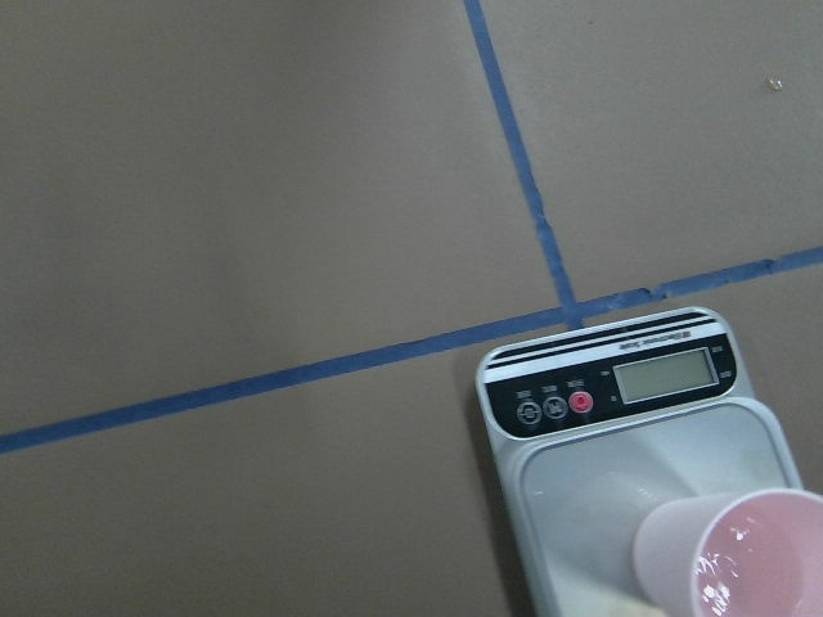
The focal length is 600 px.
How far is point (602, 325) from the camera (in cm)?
33.6
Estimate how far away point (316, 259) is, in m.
0.362
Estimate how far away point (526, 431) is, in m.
0.324
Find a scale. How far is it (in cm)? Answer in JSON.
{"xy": [621, 418], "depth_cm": 32.6}
